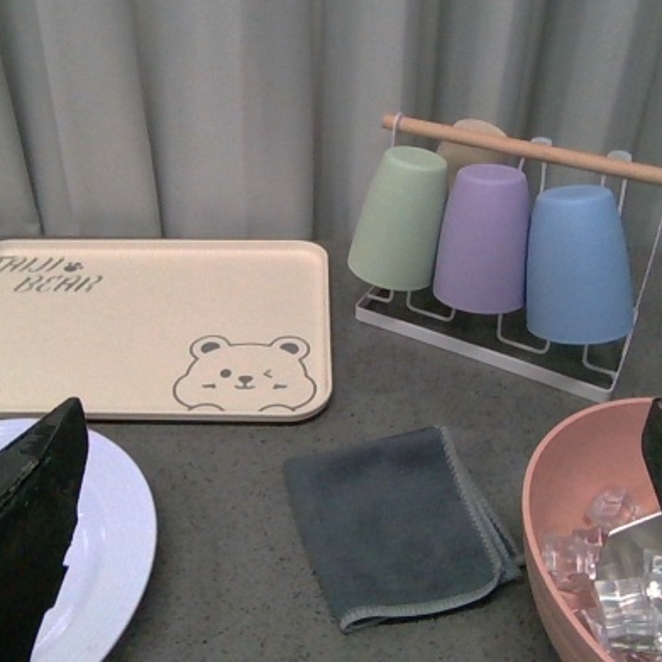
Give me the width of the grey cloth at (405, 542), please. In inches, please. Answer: Best guess: 4.7 in.
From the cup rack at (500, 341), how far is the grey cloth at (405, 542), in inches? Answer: Best guess: 9.3 in.
